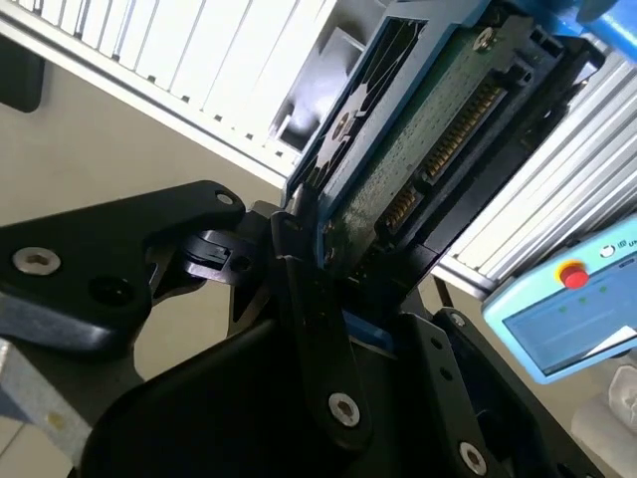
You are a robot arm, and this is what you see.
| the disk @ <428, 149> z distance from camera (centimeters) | 9.8 |
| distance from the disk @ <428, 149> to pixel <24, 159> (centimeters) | 177.1 |
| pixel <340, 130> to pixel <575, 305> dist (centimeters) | 53.1 |
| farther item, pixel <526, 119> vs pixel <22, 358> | pixel <526, 119> |
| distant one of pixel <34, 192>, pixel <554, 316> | pixel <34, 192> |
